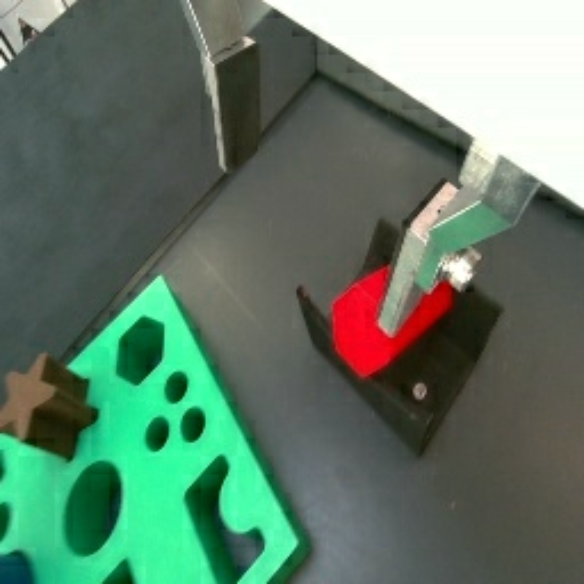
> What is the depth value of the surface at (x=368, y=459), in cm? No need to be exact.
29 cm
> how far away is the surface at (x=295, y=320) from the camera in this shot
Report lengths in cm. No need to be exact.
36 cm
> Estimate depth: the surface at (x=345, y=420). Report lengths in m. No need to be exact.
0.31 m
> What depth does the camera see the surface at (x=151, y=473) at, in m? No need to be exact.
0.28 m
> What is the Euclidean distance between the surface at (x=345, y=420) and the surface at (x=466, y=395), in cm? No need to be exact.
10 cm
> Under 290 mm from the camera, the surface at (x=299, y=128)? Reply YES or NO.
NO
